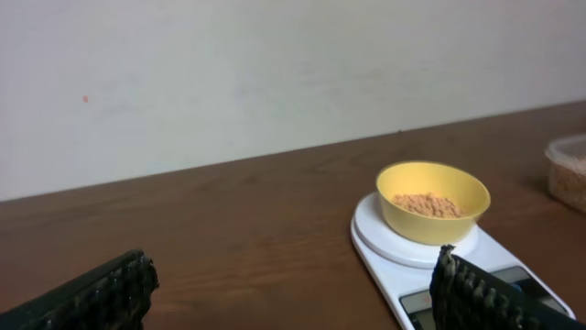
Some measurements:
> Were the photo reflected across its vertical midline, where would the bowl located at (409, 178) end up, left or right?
left
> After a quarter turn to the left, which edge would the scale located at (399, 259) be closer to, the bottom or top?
top
